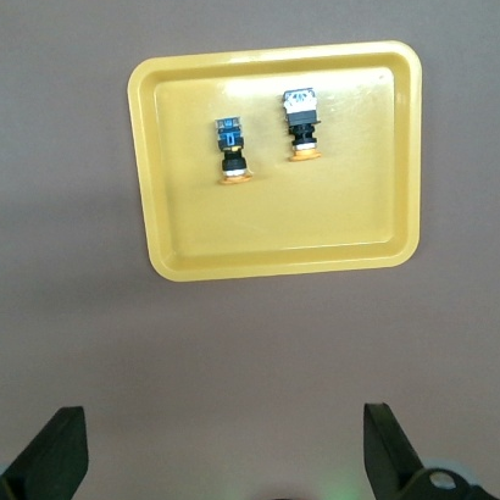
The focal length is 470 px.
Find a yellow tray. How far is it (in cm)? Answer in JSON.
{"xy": [181, 210], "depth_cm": 59.3}
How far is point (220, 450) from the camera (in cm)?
67.8
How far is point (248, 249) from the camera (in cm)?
60.6
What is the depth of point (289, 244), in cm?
60.5
